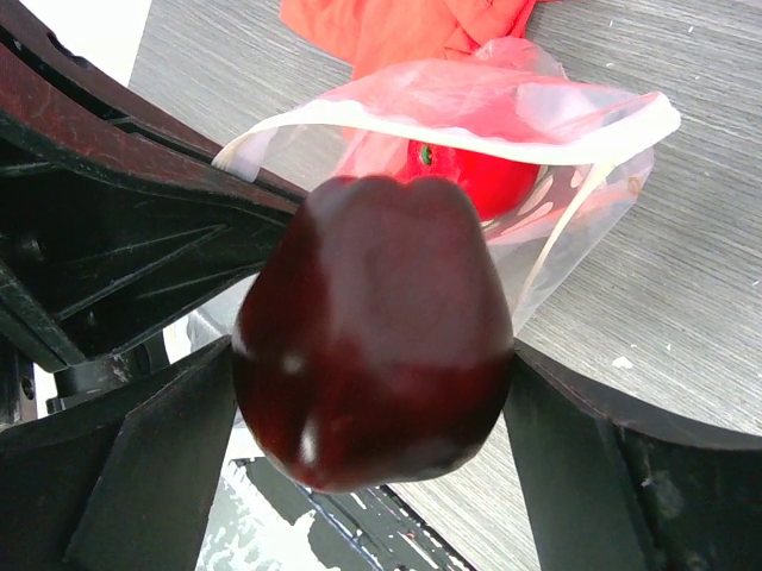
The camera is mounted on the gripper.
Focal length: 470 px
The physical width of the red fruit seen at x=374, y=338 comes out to 2.8 in.
